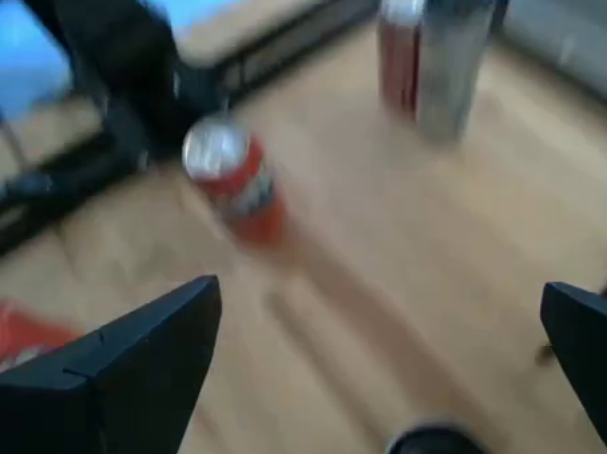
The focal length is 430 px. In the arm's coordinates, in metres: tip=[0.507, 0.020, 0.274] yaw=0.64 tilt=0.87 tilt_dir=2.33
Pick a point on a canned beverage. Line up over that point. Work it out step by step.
Canned beverage: pixel (227, 168)
Going straight down, the gripper lands at: (412, 407)
Error right in the picture ≈ -0.127 m
Error up in the picture ≈ 0.157 m
Picture right, in the arm's axes = (cos(yaw), sin(yaw)) = (cos(0.64), sin(0.64)) = (0.802, 0.597)
Picture up, in the arm's axes = (-sin(yaw), cos(yaw)) = (-0.597, 0.802)
Move = error right × picture right + error up × picture up = -0.127 × (0.802, 0.597) + 0.157 × (-0.597, 0.802) = (-0.196, 0.050) m
New position = tip + move = (0.507, 0.020) + (-0.196, 0.050) = (0.311, 0.070) m
Length of the move = √((-0.196)² + 0.050²) = 0.202 m
Already lined up (within 0.02 m)? 0.202 ≥ 0.02, so no
